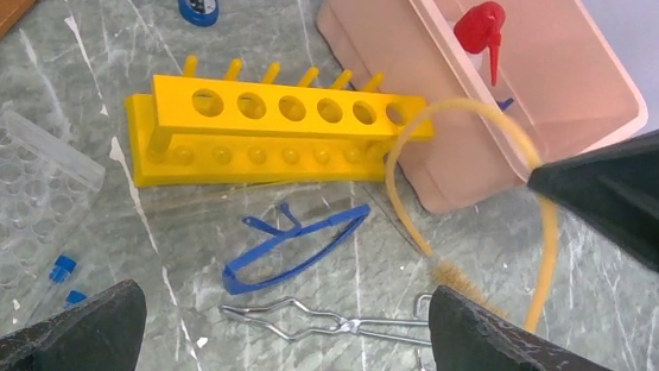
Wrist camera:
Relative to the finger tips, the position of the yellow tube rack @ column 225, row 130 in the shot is higher.
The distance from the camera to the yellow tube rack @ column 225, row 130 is 349 mm.
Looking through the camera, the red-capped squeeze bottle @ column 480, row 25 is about 428 mm away.
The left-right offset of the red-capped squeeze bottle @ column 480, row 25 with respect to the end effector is 149 mm to the right.
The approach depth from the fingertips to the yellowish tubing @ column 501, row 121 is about 229 mm.
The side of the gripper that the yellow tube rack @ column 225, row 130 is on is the left.
